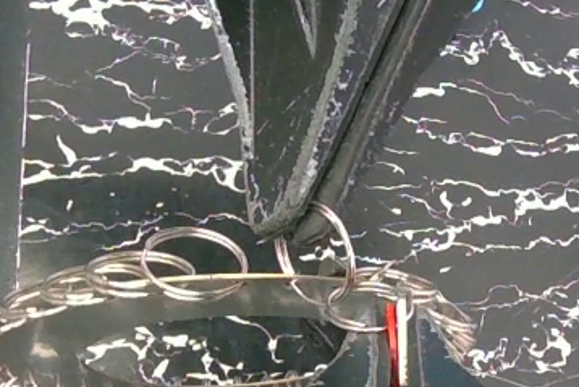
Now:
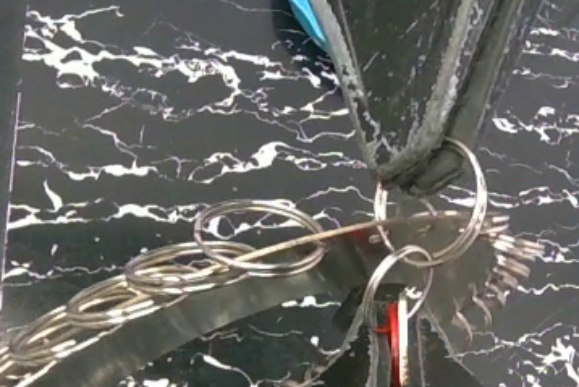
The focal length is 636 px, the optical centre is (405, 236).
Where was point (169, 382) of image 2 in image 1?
[188, 338]
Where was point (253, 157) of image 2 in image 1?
hidden
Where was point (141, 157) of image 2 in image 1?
[155, 109]
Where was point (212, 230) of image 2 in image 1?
[229, 184]
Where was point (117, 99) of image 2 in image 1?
[128, 48]
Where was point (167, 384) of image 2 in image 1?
[186, 340]
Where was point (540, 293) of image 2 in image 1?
[567, 245]
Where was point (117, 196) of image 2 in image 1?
[131, 150]
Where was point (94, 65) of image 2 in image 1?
[104, 13]
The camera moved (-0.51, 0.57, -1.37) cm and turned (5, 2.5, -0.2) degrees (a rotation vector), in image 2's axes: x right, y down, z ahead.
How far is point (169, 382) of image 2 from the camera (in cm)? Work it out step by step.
Same point in image 1: (188, 338)
Lens distortion: small
With the camera's turn undone = (188, 338) rotated by (-5, -2.5, 0.2) degrees = (152, 397)
Disparity in x = 152 - 169 = -17 px
Pixels from centre = 152 - 405 = -253 px
Depth = (focal length * move right - pixels from centre * move ahead) / disparity = (636 * (-0.51) - (-253) * (-1.37)) / (-17) = (-324.36 - 346.61) / (-17) = -670.97 / (-17) = 39.5 cm
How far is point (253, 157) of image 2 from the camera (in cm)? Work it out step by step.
Same point in image 1: hidden, so can't triangulate
Depth: about 50.4 cm
